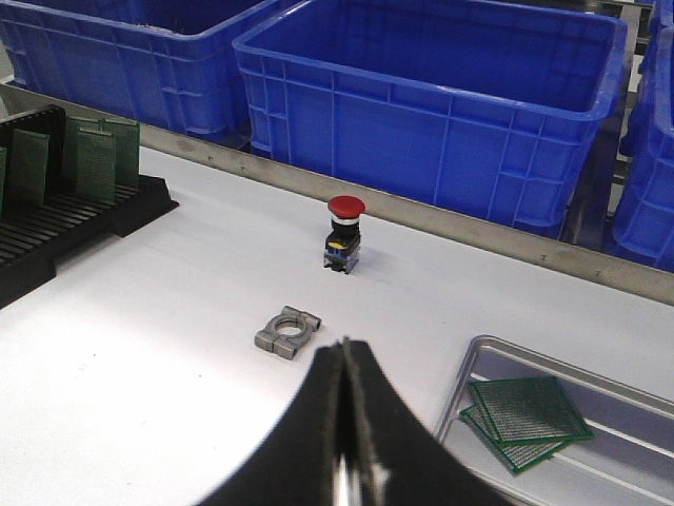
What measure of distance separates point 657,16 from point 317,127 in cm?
47.9

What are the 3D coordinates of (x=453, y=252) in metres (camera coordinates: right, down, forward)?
(0.127, 0.012, 0.586)

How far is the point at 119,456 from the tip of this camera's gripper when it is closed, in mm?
302

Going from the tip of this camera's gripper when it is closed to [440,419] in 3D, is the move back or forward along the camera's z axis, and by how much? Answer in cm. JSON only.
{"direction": "forward", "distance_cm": 27.7}

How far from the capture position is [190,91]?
684 millimetres

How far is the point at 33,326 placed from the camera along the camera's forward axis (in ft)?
1.49

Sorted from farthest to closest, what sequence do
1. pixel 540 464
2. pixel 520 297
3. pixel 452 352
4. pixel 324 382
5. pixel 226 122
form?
pixel 226 122
pixel 520 297
pixel 452 352
pixel 540 464
pixel 324 382

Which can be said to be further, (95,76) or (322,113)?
(95,76)

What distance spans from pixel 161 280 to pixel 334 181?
0.802 feet

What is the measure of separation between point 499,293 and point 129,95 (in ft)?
1.87

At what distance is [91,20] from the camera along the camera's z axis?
0.68 metres

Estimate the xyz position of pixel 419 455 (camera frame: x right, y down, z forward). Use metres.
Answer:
(0.011, 0.030, 0.072)

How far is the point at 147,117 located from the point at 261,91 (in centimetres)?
22.0

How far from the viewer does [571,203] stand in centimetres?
59.4

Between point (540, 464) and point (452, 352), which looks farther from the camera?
point (452, 352)

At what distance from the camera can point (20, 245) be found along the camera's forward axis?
19.36 inches

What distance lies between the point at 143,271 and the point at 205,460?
9.14 inches

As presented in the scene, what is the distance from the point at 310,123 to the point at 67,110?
430 mm

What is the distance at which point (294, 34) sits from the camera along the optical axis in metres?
0.71

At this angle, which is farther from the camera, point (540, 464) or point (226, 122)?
point (226, 122)

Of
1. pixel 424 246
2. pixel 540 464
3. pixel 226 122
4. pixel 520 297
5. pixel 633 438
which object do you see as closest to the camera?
pixel 540 464

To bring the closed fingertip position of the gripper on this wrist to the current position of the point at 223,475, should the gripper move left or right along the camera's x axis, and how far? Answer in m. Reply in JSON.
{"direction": "left", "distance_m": 0.079}

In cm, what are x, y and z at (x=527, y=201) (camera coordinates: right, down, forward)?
(19.7, -4.3, 55.1)

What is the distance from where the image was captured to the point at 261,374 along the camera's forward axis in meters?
0.42

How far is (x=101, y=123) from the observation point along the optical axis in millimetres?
570

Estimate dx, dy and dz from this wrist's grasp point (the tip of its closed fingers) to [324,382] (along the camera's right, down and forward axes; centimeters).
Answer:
(-0.4, -0.6, -2.3)

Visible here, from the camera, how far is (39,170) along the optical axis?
0.56 meters
